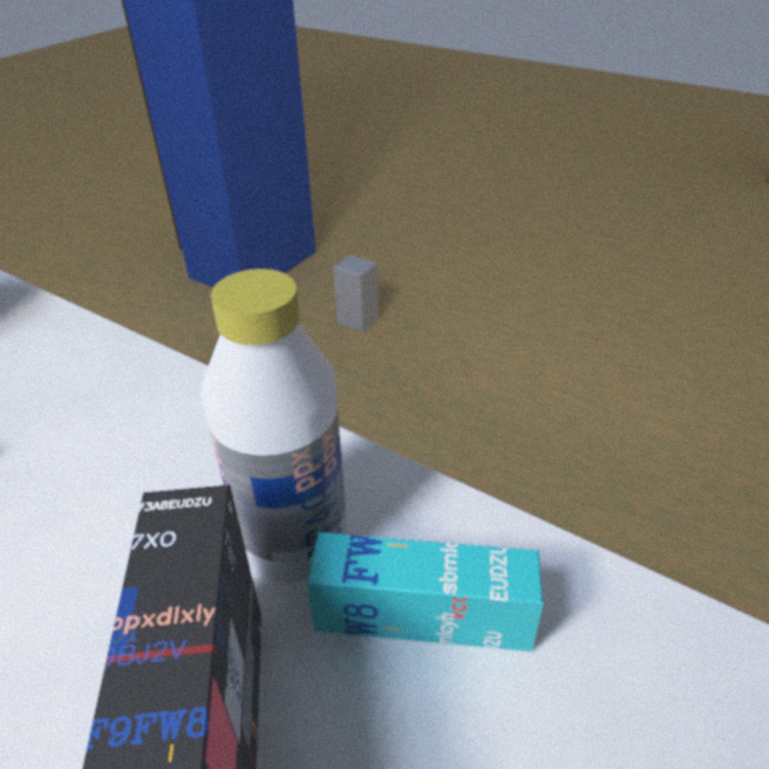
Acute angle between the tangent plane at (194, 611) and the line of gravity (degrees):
90
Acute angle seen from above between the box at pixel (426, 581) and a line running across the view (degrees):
6
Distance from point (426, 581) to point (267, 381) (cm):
10.0
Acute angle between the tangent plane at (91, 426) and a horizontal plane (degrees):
0
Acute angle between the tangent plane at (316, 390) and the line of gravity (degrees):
26
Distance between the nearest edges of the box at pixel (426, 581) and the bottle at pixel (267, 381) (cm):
0.5
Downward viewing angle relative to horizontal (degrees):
40
